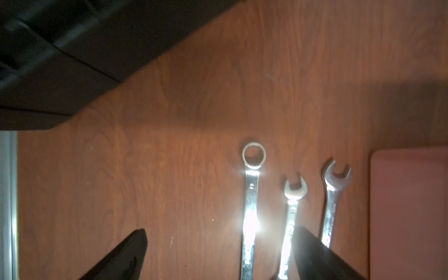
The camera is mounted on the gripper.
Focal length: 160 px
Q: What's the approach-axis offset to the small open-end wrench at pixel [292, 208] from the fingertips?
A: 82 mm
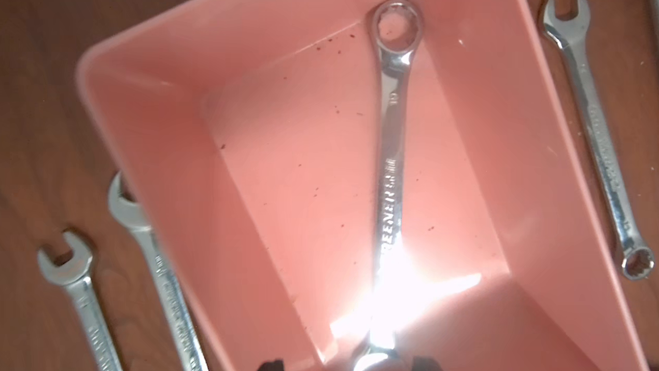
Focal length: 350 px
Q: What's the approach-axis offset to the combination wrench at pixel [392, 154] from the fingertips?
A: 138 mm
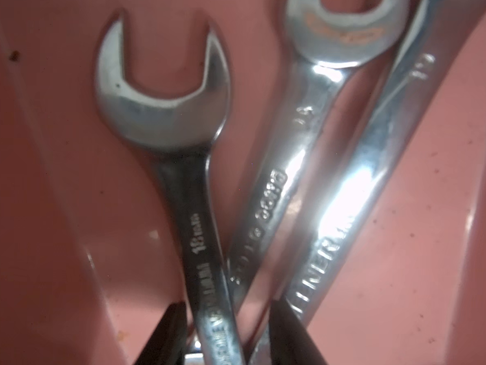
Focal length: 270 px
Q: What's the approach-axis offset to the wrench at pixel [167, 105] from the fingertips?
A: 7 mm
